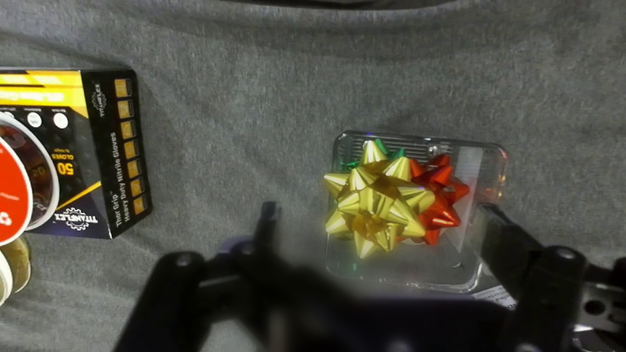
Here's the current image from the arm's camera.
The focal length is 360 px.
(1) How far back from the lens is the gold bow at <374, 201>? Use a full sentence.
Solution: The photo places the gold bow at <374, 201> at a depth of 8.2 inches.
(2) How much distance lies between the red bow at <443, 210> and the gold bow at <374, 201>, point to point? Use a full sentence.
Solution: Measured in 3D, the distance from the red bow at <443, 210> to the gold bow at <374, 201> is 2.2 inches.
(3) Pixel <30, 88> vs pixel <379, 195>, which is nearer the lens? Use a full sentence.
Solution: Pixel <30, 88> and pixel <379, 195> differ in depth, and the closer of them is pixel <379, 195>.
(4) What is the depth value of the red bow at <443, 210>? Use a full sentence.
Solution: Judging by eye, the red bow at <443, 210> is 9.2 inches from the camera.
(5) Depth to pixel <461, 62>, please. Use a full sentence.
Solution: Pixel <461, 62> appears at a camera distance of 10.5 inches.
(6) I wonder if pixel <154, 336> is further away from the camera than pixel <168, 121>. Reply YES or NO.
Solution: NO.
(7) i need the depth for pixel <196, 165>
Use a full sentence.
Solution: Pixel <196, 165> sits 12.8 inches from the camera.
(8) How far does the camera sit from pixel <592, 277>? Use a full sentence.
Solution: Seen from the camera, pixel <592, 277> lies at a depth of 4.3 inches.
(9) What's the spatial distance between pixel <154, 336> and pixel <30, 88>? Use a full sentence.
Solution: The direct distance between pixel <154, 336> and pixel <30, 88> works out to 10.5 inches.
